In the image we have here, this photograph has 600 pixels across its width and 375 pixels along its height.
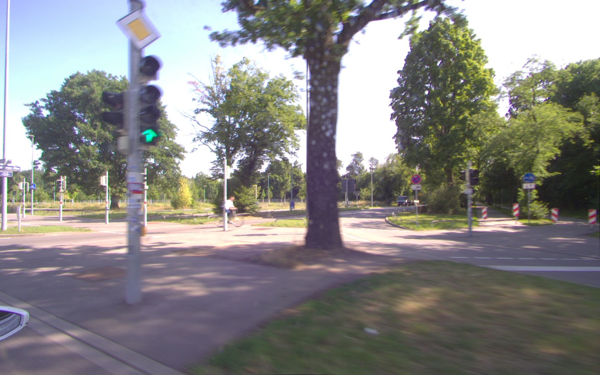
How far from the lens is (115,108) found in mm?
4545

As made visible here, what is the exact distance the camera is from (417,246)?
35.7 feet

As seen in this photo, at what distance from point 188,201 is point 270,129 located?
26.6 meters

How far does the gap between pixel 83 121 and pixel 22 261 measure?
40.6 m

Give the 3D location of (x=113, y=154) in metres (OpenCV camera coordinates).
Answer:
(-29.64, -5.84, 48.76)

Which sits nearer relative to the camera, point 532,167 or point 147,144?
point 147,144

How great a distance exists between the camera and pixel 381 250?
9268mm

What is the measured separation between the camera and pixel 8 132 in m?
15.0

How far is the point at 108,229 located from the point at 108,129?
3411cm

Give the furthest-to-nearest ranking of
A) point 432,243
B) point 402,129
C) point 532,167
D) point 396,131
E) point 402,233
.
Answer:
1. point 396,131
2. point 402,129
3. point 532,167
4. point 402,233
5. point 432,243

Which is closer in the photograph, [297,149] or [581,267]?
[581,267]

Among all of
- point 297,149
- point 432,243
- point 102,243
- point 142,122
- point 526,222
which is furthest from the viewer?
point 297,149

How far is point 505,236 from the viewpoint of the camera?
14.5 m

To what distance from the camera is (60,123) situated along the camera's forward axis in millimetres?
39348

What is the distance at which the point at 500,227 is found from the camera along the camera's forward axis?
18227mm

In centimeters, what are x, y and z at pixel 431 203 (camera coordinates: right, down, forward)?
(1342, 102, 3150)

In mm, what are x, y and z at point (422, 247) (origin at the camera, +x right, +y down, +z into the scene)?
(4087, 1770, 10308)

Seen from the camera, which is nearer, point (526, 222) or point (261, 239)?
point (261, 239)

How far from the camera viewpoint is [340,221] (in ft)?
26.4

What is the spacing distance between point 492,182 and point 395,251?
57536 mm

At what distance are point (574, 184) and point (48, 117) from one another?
211ft

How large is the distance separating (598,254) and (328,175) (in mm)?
9280

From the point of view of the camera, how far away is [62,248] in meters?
8.97
